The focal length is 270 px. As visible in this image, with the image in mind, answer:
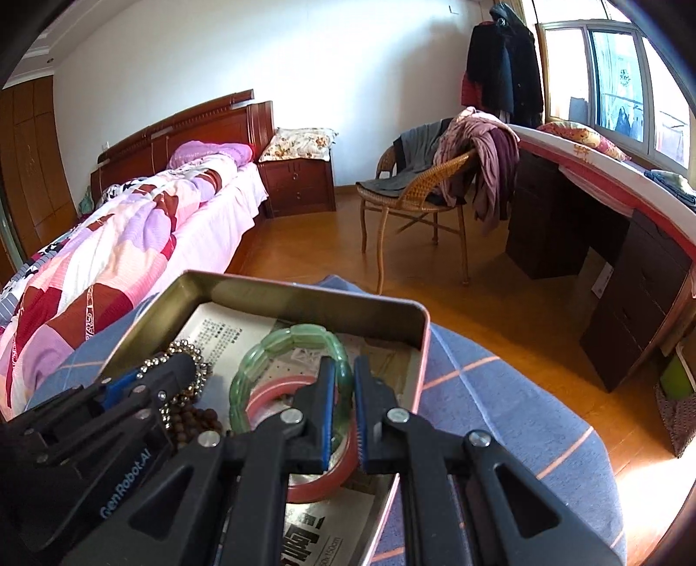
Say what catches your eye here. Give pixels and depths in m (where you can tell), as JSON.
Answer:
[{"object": "silver beads", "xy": [191, 348]}, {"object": "dark desk", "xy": [609, 243]}, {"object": "wicker chair", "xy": [417, 191], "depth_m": 0.847}, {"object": "green jade bangle", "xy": [286, 340]}, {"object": "pink ring", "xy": [278, 387]}, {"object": "tin", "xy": [304, 291], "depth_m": 0.169}]

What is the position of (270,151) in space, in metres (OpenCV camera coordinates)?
(-0.495, -1.050, 1.669)

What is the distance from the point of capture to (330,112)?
5.864ft

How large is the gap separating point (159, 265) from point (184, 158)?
1350mm

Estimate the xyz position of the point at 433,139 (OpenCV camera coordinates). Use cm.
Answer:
(43.6, -73.5, 103.0)

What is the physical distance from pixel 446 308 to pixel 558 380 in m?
0.581

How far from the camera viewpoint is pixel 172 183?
0.901 m

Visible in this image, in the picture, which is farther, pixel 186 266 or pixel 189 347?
pixel 186 266

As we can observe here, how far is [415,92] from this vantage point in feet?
5.483

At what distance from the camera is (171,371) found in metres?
0.114

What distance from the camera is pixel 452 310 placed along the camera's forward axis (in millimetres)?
1060

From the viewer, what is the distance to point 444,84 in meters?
1.597

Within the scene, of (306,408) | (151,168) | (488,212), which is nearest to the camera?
(306,408)

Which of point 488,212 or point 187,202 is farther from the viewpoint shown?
point 187,202

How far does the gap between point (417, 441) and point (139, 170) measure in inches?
105.96

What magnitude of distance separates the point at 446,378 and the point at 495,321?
3.333 ft

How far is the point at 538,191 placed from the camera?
933 millimetres

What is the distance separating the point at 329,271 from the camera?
4.474 ft
